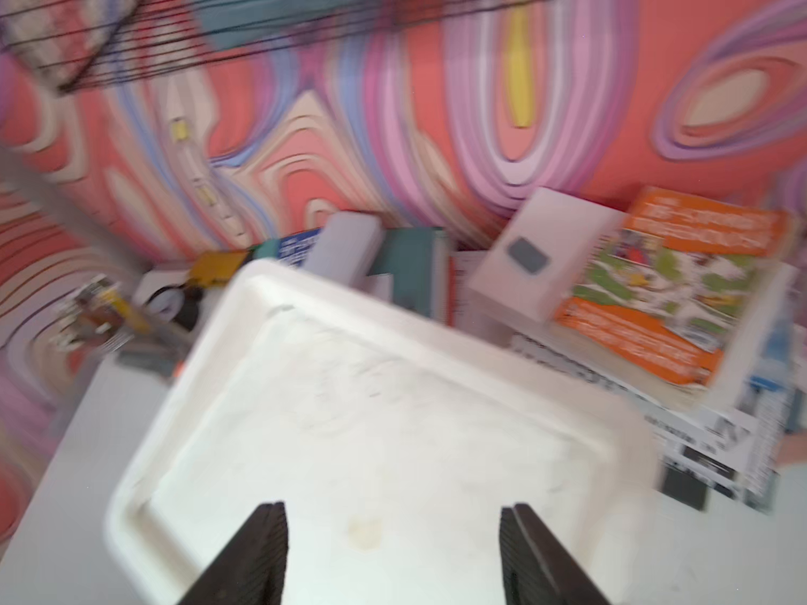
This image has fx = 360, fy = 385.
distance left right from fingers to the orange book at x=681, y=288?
26.1 centimeters to the right
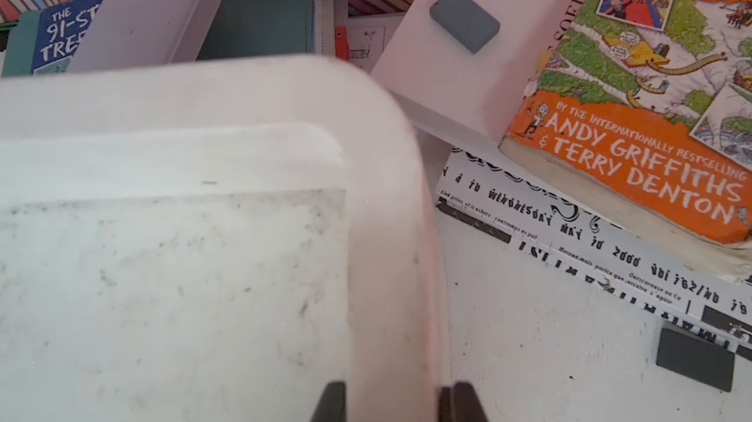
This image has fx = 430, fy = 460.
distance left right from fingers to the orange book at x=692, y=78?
15.4 centimeters to the right
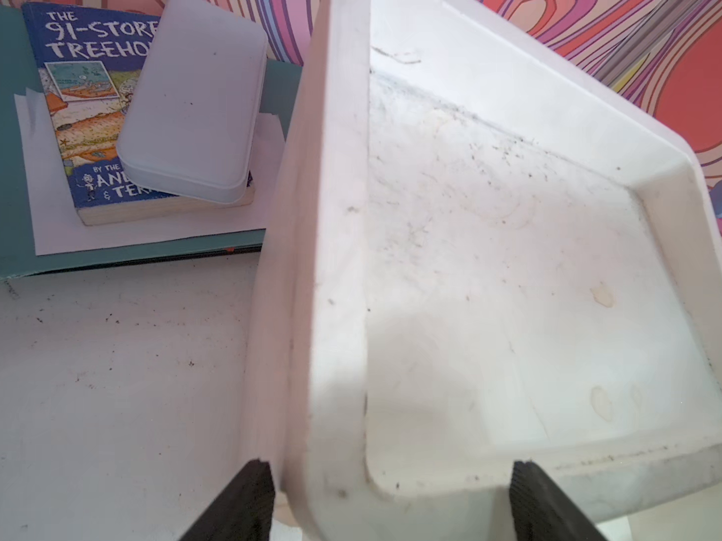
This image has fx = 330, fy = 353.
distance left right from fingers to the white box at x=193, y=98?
17.9 centimeters to the left
